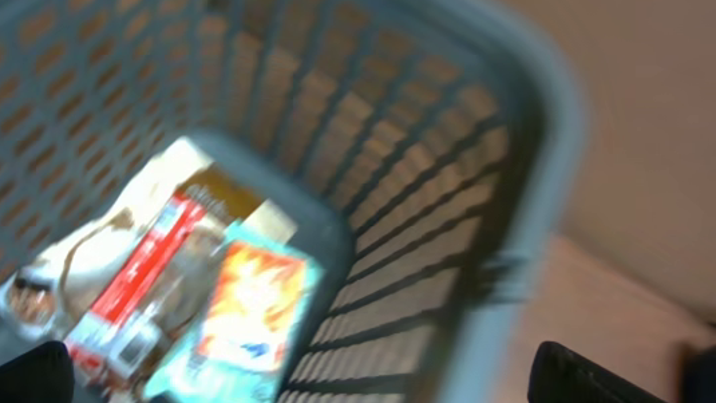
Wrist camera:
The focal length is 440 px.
Where does the packet at x=220, y=371 sit relative to the end effector, in its frame, along all three axes? Give it in cm. Format: JSON Count left and up and forward as positive.
Answer: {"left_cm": 4.7, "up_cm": -14.2, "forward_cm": 13.4}
Where does the grey-blue plastic basket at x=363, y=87 sit relative to the end effector, in its frame, along all three axes? Give it in cm. Format: JSON Use signs: + is left and up and forward.
Answer: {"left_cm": -5.3, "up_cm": 1.0, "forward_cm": 27.2}
